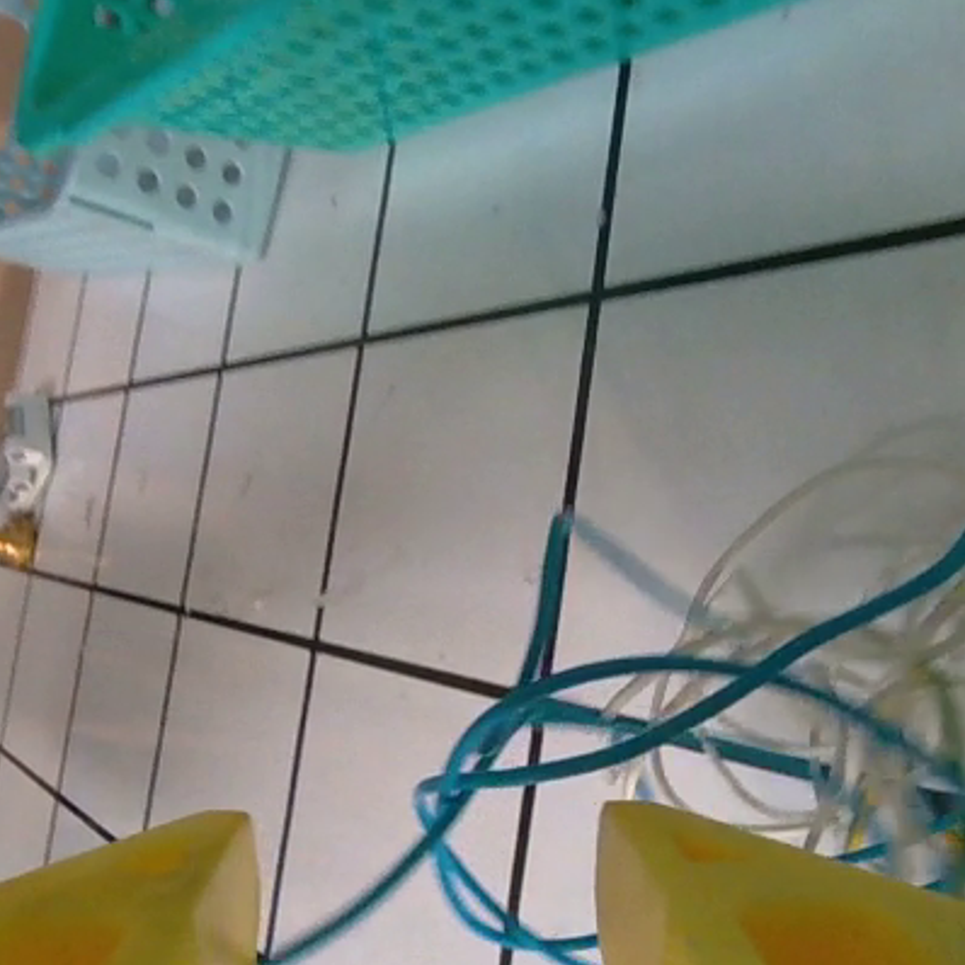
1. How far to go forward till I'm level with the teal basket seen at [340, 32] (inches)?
6.7 in
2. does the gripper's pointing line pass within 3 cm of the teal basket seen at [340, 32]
nope
